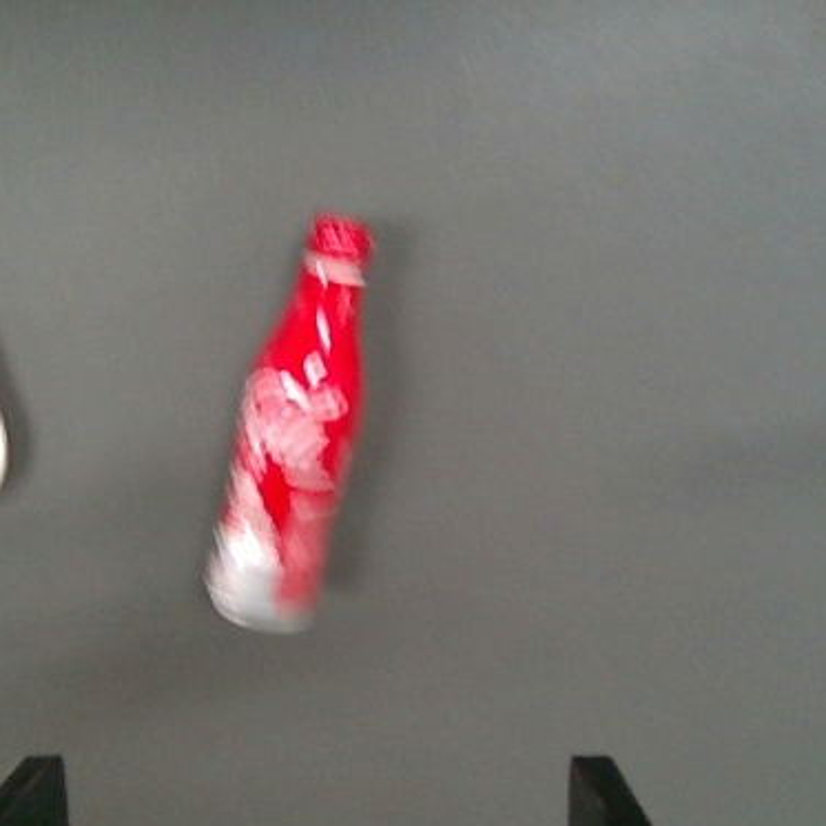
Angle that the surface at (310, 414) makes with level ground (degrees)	7
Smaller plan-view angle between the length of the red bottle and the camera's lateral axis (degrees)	75
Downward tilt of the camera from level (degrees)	78
